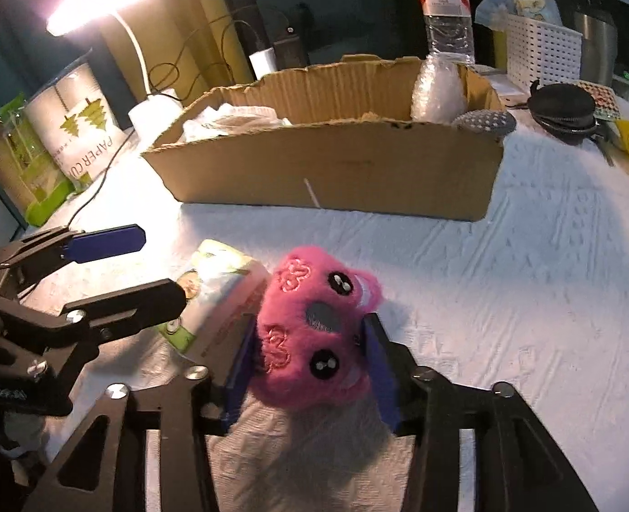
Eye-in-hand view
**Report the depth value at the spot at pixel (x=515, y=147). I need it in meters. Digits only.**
0.187

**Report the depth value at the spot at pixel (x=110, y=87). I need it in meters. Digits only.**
0.447

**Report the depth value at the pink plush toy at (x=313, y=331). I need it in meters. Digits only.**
0.104

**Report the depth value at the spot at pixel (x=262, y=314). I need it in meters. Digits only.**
0.114

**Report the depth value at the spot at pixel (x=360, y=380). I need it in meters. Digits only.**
0.108

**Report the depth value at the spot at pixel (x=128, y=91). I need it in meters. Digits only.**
0.470

